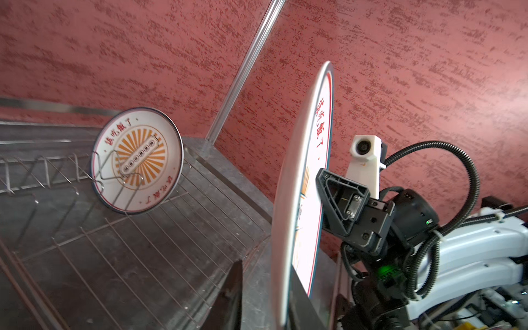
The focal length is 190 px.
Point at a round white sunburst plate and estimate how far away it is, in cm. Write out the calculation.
Pixel: (138, 148)
Edge pixels: (128, 213), (146, 108)
Apparent size = sqrt((146 - 128)**2 + (213 - 108)**2) = 107 px
Physical size ~ 17.7 cm
Depth = focal length * physical size / apparent size = 190 * 17.7 / 107 = 31.4 cm
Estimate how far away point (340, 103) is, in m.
0.677
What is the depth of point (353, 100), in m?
0.656
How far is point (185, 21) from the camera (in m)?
0.530
